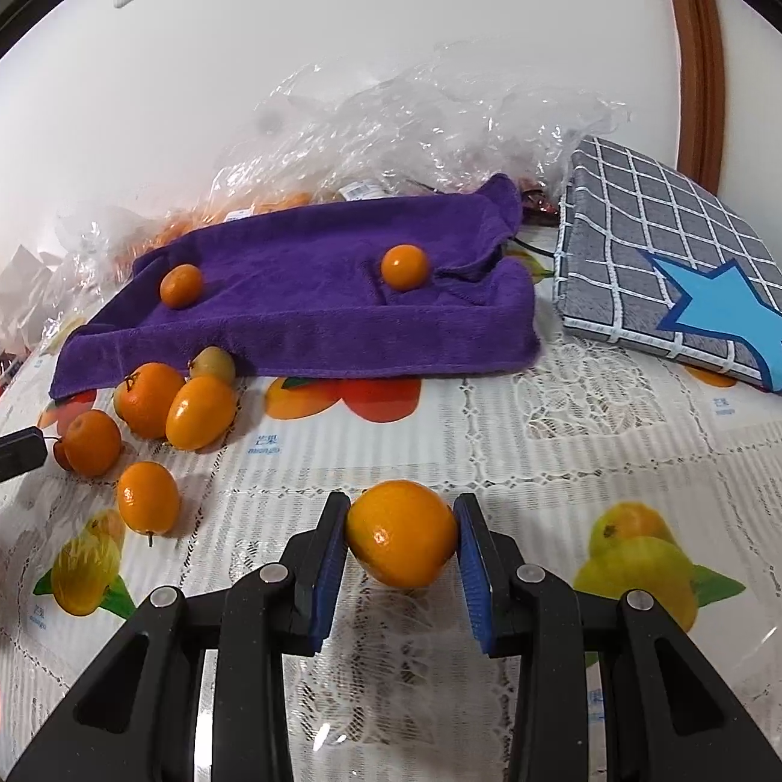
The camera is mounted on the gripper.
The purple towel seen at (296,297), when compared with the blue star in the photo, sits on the left.
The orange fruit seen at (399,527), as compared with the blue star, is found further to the left in the image.
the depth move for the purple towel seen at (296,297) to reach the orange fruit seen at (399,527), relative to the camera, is closer
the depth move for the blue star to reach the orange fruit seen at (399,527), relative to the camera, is closer
